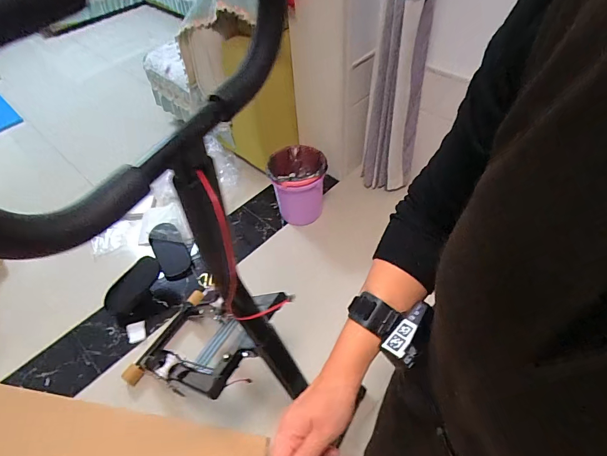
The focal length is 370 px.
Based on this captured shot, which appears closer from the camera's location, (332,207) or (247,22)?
(247,22)

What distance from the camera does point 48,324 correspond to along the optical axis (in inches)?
72.80

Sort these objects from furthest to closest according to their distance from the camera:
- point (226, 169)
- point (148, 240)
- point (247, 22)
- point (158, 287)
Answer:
point (226, 169), point (148, 240), point (158, 287), point (247, 22)

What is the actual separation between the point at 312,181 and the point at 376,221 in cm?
47.7

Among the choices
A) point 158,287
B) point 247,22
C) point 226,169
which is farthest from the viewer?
point 226,169

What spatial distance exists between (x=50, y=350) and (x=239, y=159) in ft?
3.903

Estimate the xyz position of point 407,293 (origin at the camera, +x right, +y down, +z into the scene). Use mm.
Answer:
(120, 76, 431)

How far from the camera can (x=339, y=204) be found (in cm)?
178.0

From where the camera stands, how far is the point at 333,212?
1.767 m

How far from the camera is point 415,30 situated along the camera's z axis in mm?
1246

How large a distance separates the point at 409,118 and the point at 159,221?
3.835 feet

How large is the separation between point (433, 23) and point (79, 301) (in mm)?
1981

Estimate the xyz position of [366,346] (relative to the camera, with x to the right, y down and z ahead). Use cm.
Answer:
(6.7, 12.7, 39.9)

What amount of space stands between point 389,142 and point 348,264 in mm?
630

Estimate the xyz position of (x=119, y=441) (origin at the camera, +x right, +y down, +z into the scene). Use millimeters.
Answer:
(-404, 470, 822)

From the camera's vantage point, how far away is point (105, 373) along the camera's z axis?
1302 millimetres

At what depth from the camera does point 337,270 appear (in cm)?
187.5

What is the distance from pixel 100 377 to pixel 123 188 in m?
1.223

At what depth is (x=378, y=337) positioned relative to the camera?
1.319 ft

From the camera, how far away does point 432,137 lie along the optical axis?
5.449 feet

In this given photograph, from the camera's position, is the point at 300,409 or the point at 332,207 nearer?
the point at 300,409

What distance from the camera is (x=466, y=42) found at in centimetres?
147.4

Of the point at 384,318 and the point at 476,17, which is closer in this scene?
the point at 384,318
